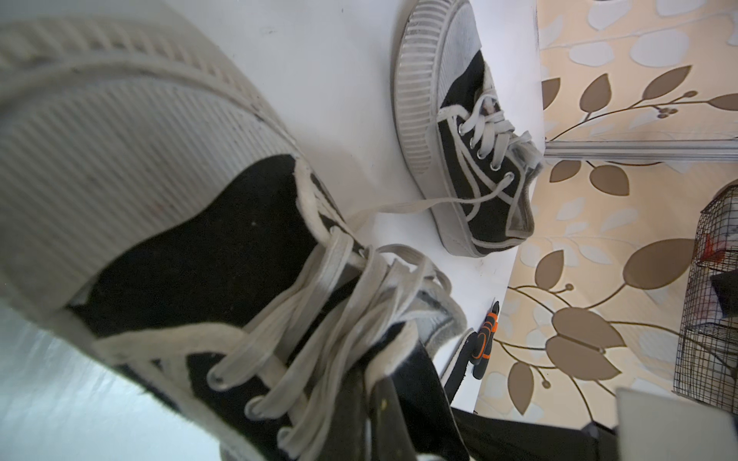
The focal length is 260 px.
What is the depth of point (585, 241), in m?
0.658
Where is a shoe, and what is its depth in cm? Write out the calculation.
Position in the image: (465, 152)
Opposite edges: (402, 152), (500, 108)
Size in pixels = sqrt((500 - 402)^2 + (152 - 108)^2) = 107 px
Physical size ≈ 8.8 cm
Depth = focal length * physical size / size in pixels = 260 * 8.8 / 107 = 21.4 cm
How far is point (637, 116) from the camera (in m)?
0.575
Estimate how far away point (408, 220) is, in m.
0.237
